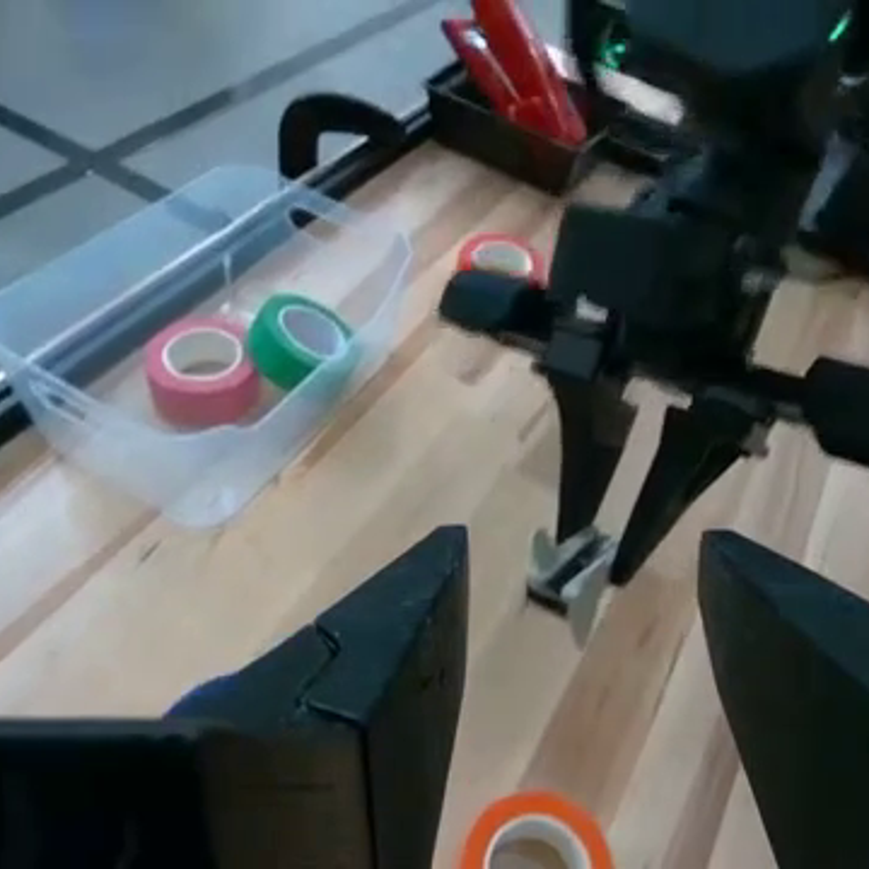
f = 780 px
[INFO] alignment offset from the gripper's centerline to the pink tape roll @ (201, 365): 19.6 cm to the left, then 6.0 cm down.
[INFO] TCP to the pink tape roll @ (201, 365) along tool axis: 35.0 cm.
